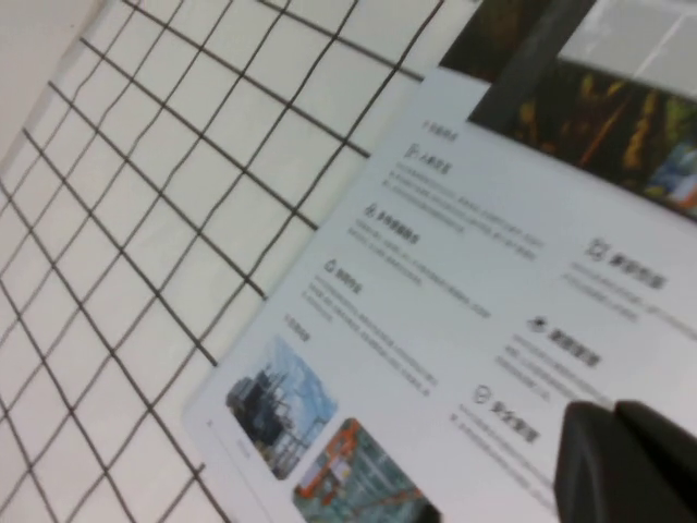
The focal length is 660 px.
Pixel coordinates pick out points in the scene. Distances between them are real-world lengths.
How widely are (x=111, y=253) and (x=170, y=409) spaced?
0.11 m

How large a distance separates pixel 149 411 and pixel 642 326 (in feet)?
0.77

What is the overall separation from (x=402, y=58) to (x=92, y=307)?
225 mm

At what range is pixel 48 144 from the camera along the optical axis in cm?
46.1

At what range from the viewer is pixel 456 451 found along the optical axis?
22.9 cm

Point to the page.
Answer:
(459,293)

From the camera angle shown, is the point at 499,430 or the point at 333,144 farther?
the point at 333,144

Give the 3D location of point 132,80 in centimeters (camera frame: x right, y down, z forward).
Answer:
(-13.5, -12.4, 42.1)

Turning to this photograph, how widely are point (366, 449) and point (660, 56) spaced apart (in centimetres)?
17.3

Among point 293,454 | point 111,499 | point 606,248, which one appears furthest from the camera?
point 111,499

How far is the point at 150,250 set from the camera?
367 millimetres

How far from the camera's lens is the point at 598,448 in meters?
0.10

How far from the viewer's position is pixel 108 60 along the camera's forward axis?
0.44 m

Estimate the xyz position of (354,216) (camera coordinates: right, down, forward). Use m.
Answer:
(0.004, -0.026, 0.284)

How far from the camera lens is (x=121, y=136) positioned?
0.41 meters

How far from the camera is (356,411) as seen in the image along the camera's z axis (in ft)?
0.84

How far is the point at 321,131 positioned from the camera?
0.31m

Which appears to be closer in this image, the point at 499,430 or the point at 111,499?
the point at 499,430
